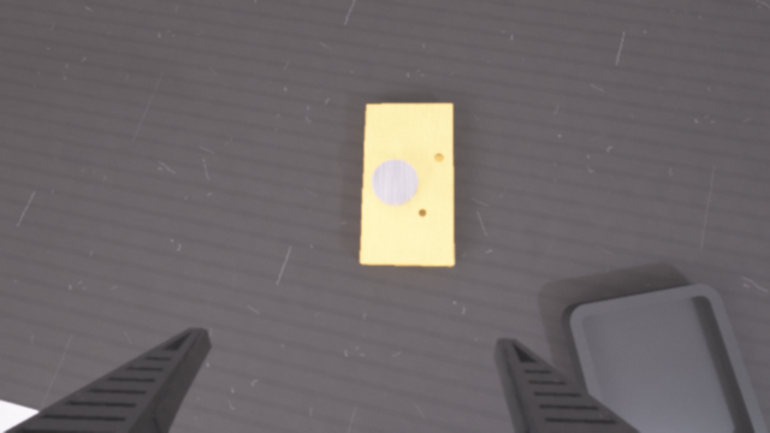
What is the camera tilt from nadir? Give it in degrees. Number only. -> 12
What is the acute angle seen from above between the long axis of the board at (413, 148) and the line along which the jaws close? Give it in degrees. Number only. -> 90
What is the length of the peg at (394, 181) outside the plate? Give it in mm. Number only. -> 9
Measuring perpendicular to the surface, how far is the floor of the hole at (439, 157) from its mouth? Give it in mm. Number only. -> 5
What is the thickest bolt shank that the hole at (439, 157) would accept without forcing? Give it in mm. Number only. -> 7
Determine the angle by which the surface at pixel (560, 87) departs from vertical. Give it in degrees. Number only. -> 90
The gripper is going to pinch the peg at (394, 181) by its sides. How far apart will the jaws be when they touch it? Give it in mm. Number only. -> 30
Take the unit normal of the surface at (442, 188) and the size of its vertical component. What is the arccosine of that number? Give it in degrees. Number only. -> 0
